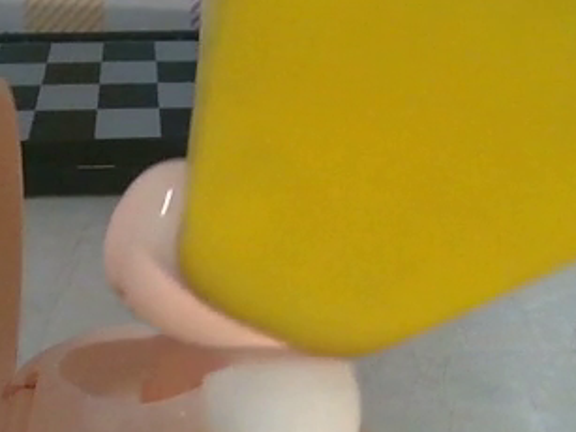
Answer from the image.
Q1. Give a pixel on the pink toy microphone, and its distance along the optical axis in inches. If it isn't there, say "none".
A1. none

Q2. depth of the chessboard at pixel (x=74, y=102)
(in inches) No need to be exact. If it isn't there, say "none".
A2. The camera is 18in from the chessboard at pixel (x=74, y=102).

